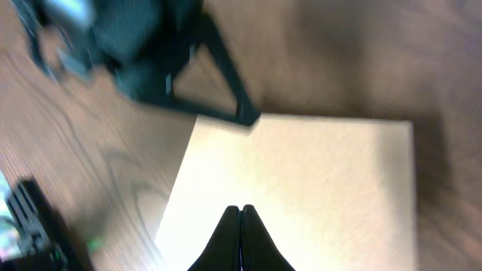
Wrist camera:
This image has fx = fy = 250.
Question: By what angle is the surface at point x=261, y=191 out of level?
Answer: around 8°

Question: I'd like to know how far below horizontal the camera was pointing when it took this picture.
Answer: around 66°

